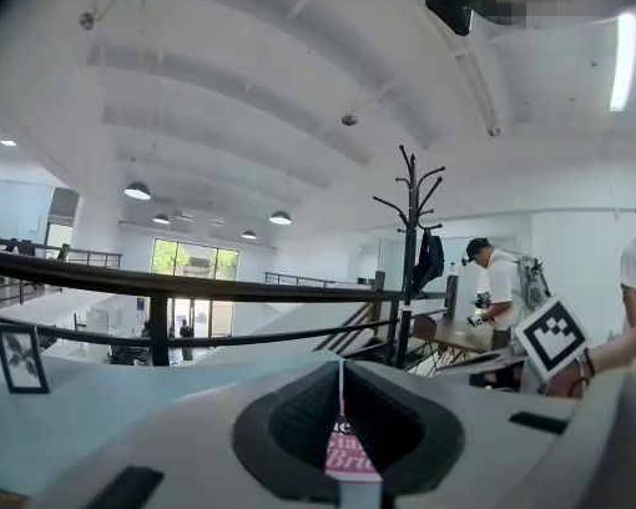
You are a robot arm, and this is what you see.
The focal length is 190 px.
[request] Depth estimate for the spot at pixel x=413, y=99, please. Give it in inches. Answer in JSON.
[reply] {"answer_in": 81.4}
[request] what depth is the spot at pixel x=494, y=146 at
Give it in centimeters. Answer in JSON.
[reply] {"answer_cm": 193.6}
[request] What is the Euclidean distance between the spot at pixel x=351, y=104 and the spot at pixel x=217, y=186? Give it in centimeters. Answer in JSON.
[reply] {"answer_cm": 418.0}
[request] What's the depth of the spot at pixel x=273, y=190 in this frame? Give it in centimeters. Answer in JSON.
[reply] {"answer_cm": 532.5}
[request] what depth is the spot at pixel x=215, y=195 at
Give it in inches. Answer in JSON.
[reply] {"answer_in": 216.0}
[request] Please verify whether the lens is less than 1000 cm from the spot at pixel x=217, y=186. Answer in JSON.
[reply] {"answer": true}
